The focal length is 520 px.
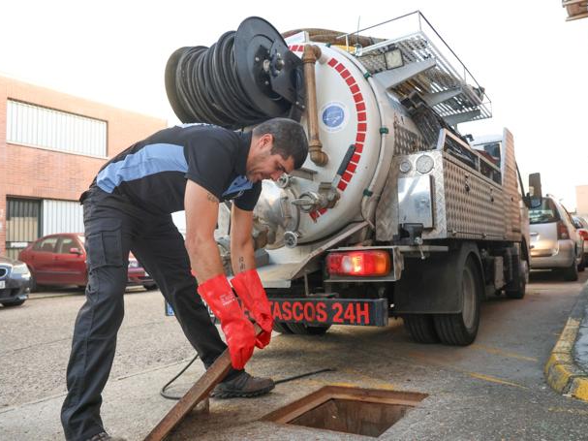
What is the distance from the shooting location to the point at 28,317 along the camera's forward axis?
7779 mm

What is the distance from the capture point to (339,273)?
360cm

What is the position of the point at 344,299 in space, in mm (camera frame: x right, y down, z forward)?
(345, 538, 3550)

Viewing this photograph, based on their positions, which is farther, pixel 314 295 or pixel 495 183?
pixel 495 183

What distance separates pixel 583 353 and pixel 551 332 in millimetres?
1843

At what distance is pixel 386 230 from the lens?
406cm

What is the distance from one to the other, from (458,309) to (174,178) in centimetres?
250

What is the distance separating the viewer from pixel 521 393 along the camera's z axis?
10.4ft

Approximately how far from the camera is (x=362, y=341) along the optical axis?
503 centimetres

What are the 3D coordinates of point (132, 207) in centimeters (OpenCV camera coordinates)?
(-86, -7, 273)

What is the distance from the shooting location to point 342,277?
3.60 metres

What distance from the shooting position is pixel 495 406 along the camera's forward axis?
2916 mm

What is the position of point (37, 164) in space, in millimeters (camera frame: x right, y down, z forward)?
(-8626, -1888, 17302)

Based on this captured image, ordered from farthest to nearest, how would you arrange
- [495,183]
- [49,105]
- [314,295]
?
[49,105] → [495,183] → [314,295]

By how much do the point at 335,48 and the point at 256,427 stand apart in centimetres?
295

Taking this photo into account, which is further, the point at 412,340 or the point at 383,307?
the point at 412,340

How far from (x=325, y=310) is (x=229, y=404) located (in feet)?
2.84

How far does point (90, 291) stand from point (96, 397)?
1.62 ft

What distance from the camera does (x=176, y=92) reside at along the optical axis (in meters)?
4.29

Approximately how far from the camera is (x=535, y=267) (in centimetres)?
1089

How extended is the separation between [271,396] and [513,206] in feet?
17.7

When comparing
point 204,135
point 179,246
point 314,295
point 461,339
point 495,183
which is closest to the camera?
point 204,135
